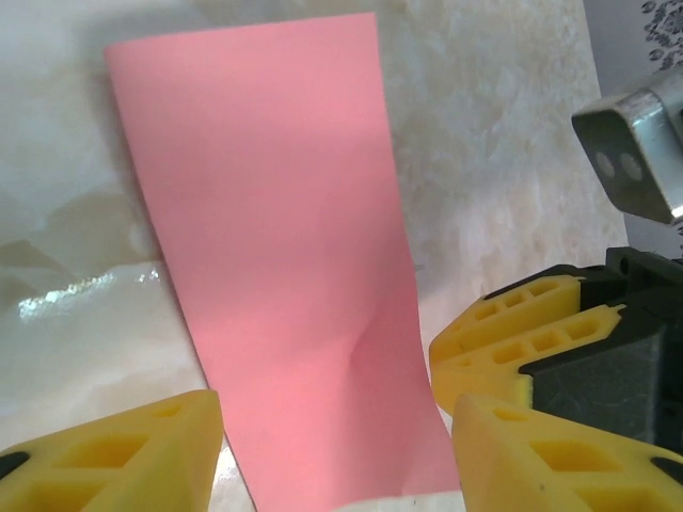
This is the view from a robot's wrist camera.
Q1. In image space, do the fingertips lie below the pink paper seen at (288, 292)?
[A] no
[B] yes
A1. B

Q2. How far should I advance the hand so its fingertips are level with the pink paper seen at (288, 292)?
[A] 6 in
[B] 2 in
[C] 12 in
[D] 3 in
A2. D

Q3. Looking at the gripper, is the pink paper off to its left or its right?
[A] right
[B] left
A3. B

